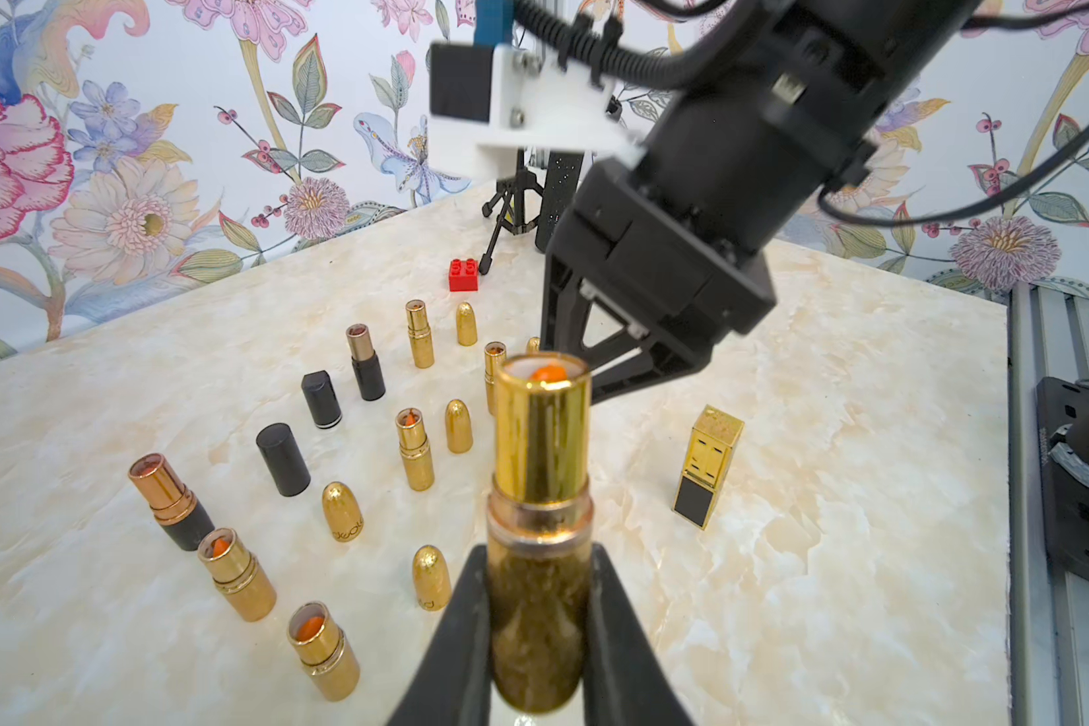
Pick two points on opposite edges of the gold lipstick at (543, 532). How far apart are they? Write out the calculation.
Actual size ≈ 1.7 cm
Edge pixels: (488, 532), (591, 532)
Apparent size = 591 - 488 = 103 px
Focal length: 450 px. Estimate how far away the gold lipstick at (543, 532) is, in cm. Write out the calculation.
Depth = focal length × actual size / apparent size = 450 × 1.7 / 103 = 7.4 cm
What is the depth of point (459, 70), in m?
0.16
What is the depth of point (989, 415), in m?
0.37
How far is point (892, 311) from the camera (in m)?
0.48
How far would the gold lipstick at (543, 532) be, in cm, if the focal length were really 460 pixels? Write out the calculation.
Depth = focal length × actual size / apparent size = 460 × 1.7 / 103 = 7.6 cm
